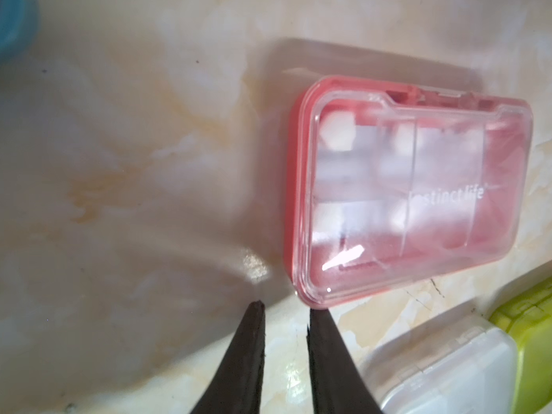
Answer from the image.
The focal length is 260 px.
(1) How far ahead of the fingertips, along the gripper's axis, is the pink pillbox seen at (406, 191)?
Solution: 2.7 cm.
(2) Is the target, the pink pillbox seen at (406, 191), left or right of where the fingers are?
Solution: Right.
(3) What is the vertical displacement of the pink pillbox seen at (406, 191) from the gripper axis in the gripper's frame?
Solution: 3.5 cm up.
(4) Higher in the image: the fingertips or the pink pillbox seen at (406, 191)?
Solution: The pink pillbox seen at (406, 191).
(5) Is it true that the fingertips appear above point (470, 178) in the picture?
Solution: No.
